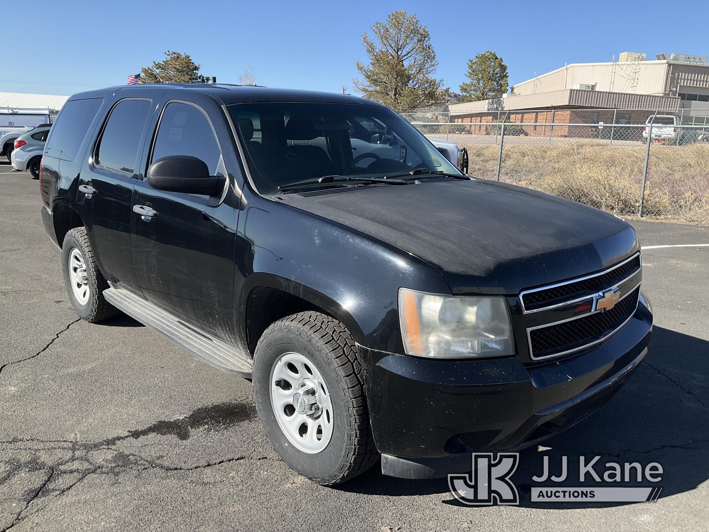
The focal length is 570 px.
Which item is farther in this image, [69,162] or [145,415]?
[69,162]

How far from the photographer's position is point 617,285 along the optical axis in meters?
2.79

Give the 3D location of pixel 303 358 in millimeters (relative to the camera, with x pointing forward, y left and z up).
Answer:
(2658, 239, -433)

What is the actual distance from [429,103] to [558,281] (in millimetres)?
47625

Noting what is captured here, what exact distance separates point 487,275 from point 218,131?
186cm

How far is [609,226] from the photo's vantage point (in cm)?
305

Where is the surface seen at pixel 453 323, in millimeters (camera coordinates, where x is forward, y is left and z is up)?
(2273, -398, -230)

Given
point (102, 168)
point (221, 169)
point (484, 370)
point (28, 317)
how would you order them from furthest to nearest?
point (28, 317) → point (102, 168) → point (221, 169) → point (484, 370)

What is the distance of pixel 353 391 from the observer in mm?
2420

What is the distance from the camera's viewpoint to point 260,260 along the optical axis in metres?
2.80

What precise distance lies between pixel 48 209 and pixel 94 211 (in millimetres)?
1293

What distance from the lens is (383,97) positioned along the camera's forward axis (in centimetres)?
4672

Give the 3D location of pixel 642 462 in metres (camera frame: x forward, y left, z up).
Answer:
(3.01, -1.53, -1.04)

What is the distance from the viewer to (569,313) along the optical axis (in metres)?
2.49

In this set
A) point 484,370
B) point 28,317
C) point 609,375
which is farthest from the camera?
point 28,317

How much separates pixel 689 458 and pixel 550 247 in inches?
59.6

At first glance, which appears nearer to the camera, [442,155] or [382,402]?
[382,402]

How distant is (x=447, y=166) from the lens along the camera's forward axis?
4129 mm

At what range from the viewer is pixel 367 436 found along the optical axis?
8.13 feet

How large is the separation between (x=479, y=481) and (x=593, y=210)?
1.71 metres

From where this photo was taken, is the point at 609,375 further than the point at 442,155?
No

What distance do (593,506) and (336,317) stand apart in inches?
60.5

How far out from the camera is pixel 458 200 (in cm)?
316
